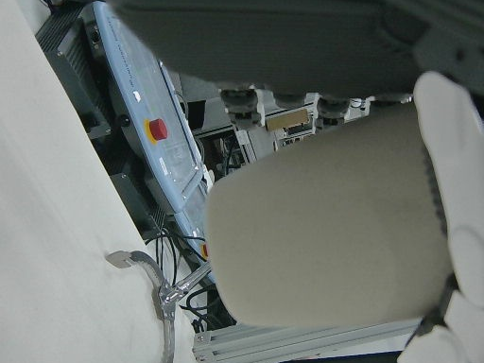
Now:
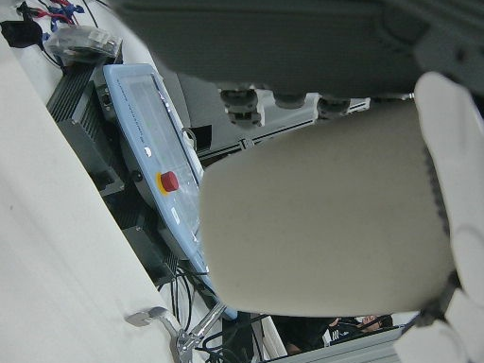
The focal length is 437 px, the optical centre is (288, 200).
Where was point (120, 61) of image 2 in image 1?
hidden
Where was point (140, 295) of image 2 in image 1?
[122, 238]
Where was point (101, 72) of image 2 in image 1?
[91, 8]
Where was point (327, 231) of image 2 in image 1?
moved
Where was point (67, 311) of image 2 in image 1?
[42, 235]
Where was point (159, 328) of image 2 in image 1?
[141, 275]
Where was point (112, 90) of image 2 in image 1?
[102, 29]
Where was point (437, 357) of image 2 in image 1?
on the gripper
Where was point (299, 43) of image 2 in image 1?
on the gripper
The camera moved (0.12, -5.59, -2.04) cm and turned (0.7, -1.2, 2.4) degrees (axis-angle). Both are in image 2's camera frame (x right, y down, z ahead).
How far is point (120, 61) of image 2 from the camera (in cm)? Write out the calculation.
Same point in image 1: hidden, so can't triangulate
Estimated depth ~ 69.5 cm
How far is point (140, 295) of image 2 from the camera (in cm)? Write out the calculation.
Same point in image 1: (122, 238)
Lens distortion: small
With the camera's turn undone = (122, 238) rotated by (-0.7, 1.2, -2.4) degrees = (134, 250)
Disparity in y = 250 - 295 = -45 px
Pixels from centre = 250 - 200 = 50 px
Depth = (focal length * move down - pixels from centre * move ahead) / disparity = (437 * (-5.59) - 50 * (-2.04)) / (-45) = (-2442.83 - (-102)) / (-45) = -2340.83 / (-45) = 52.0 cm
